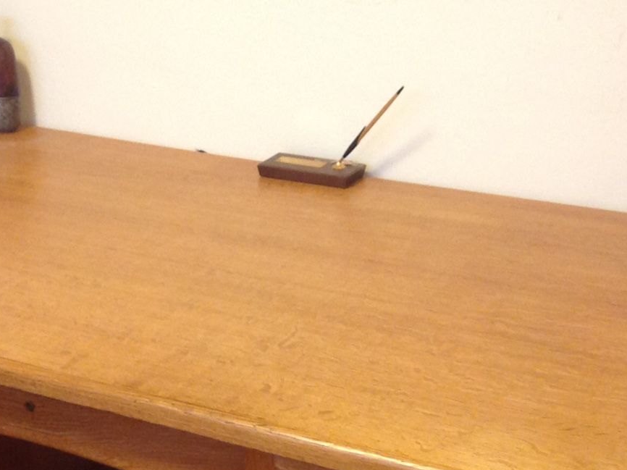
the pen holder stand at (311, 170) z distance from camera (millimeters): 3033
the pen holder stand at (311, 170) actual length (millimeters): 172
